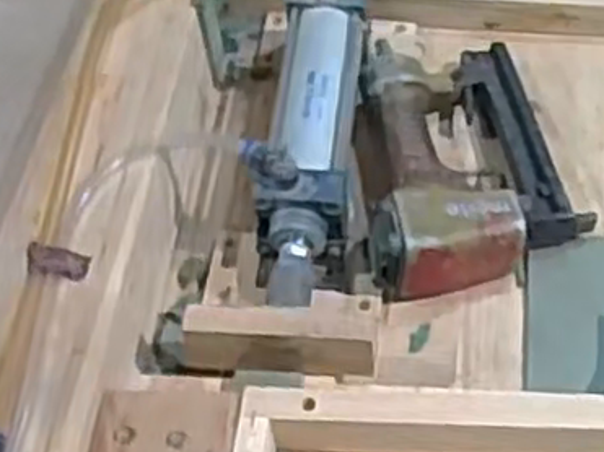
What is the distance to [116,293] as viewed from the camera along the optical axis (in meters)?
0.69

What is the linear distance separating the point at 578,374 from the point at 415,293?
4.83 inches

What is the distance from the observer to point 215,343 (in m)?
0.70

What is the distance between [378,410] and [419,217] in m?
0.14

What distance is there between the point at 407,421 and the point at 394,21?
15.22 inches

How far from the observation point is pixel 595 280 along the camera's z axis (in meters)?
0.76

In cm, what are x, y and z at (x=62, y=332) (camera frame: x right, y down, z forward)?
(-13.7, 6.3, 67.5)

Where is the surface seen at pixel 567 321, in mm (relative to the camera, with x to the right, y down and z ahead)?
(183, 66, 745)

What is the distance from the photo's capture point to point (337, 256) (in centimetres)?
77.4

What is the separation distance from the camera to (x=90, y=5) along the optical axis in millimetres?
776

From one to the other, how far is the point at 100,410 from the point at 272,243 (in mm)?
165

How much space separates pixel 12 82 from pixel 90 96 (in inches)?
2.90

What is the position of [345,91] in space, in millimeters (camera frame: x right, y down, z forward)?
(34, -98, 819)

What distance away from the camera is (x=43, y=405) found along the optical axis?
0.65 meters

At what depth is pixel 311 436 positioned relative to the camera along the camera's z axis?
0.68 metres

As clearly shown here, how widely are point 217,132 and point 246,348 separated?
0.738ft

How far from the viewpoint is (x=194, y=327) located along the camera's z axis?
694 mm

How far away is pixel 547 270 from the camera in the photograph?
2.535 feet
